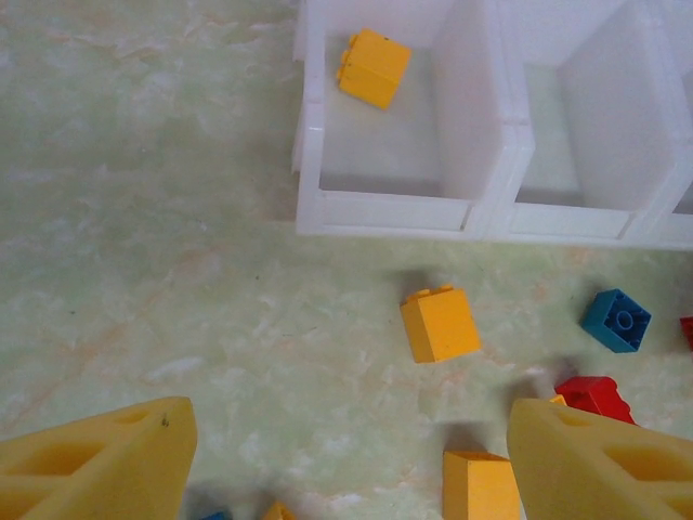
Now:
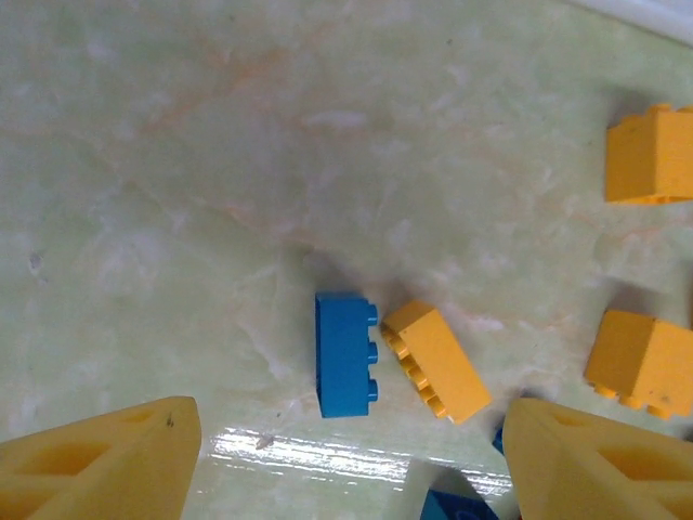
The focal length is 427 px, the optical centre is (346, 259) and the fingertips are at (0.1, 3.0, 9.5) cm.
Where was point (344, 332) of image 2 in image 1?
out of view
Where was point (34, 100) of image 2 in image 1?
out of view
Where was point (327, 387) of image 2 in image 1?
out of view
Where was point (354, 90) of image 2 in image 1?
[187, 339]
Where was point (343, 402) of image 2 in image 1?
out of view
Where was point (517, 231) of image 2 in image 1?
[350, 410]
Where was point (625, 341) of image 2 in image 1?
[457, 483]
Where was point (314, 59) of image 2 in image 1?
[149, 324]
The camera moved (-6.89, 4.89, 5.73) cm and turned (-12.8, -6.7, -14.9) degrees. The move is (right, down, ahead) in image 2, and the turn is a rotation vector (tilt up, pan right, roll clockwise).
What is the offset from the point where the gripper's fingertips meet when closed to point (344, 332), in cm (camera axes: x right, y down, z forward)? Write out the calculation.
Same point in image 1: out of view, so can't triangulate
Depth ~ 17.1 cm
Right of the camera = (x - centre x) * depth / focal length = (344 - 346) * 17.1 / 427 = -0.1 cm
Down from the camera = (y - centre y) * depth / focal length = (332 - 259) * 17.1 / 427 = 2.9 cm
From the fingertips = (right, down, depth) - fingertips = (-0.1, 2.9, 17.1) - (0.1, 3.0, 9.5) = (-0.2, -0.1, 7.6) cm
Between the fingers? no
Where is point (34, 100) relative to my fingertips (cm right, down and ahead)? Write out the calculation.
Same point in image 1: out of view, so can't triangulate
Depth ~ 18.2 cm
Right of the camera ~ -13.5 cm
Down from the camera ~ -6.9 cm
From the fingertips = (right, down, depth) - fingertips = (-13.5, -6.9, 18.2) - (0.1, 3.0, 9.5) = (-13.6, -9.9, 8.7) cm
Between the fingers? no
